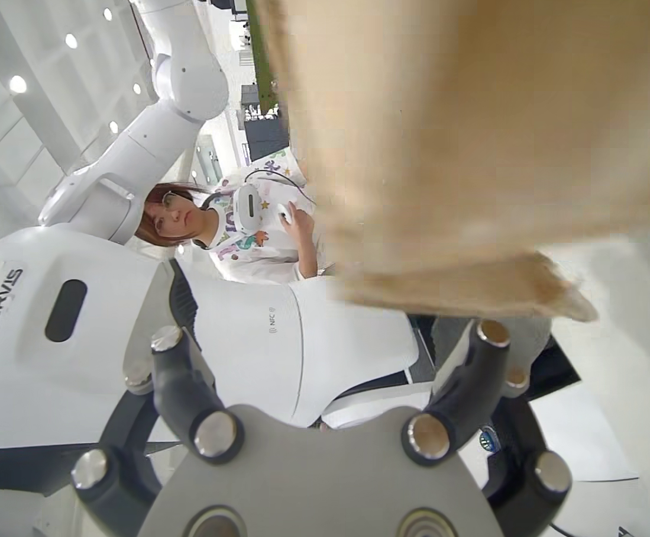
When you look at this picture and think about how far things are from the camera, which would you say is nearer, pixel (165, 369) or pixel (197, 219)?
Pixel (165, 369)
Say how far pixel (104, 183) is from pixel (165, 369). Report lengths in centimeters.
52.5 centimeters
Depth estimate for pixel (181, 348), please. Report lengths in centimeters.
8.0 centimeters
